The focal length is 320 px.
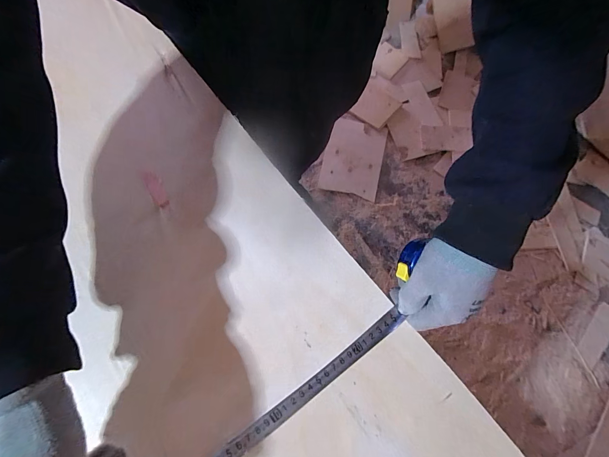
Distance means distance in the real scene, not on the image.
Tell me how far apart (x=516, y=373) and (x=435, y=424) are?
1099 millimetres

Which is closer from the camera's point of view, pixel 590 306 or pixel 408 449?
pixel 408 449

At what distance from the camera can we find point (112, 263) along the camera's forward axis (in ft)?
1.15

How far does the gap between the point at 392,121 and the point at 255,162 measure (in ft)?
4.08

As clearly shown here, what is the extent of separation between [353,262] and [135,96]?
36.4 cm

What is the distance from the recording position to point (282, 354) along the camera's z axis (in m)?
0.33

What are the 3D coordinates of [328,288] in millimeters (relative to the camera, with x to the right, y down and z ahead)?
(27, 66, 354)

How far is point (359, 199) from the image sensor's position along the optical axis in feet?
4.37

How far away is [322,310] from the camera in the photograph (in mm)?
345

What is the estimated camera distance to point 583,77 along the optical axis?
0.868 ft

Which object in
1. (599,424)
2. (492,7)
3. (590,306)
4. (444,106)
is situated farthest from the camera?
(444,106)

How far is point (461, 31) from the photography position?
162.0 centimetres

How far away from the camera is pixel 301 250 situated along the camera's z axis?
1.217ft

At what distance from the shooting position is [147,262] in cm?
35.7

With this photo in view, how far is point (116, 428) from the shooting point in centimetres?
29.9

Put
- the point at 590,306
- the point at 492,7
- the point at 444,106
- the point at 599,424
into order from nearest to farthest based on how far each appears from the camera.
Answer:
the point at 492,7 → the point at 599,424 → the point at 590,306 → the point at 444,106

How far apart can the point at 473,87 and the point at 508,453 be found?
1720mm

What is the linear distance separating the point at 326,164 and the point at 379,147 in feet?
0.87

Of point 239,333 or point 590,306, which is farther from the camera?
point 590,306

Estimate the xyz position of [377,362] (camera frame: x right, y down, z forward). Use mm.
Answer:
(75, 136, 328)

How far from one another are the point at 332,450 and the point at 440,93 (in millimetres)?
1661

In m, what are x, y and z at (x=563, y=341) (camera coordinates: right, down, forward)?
(0.980, 0.427, 1.202)

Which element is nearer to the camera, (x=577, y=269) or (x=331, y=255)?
(x=331, y=255)
